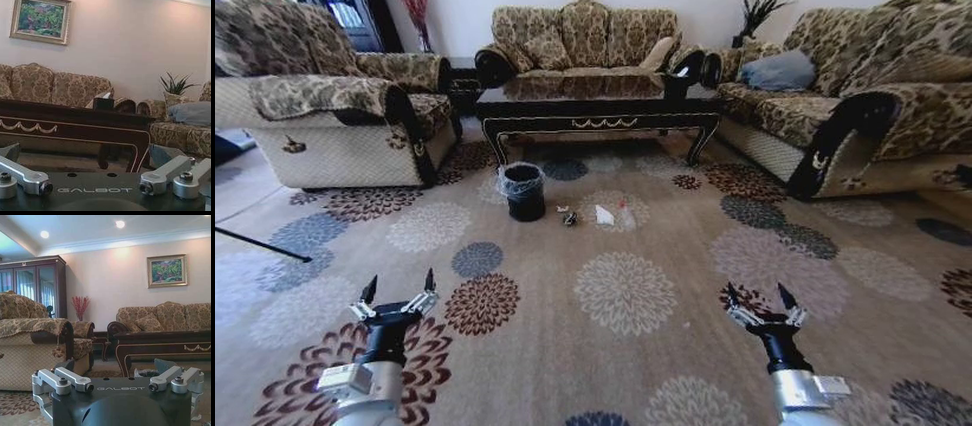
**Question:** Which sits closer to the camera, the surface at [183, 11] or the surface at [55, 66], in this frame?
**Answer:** surface at [55, 66]

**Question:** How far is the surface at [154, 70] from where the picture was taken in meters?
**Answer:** 3.89

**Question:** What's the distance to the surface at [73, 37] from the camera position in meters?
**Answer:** 3.56

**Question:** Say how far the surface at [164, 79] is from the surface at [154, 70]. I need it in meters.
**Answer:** 0.20

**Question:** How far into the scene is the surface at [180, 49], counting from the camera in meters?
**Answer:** 4.00

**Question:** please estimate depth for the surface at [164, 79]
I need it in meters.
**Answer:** 3.94

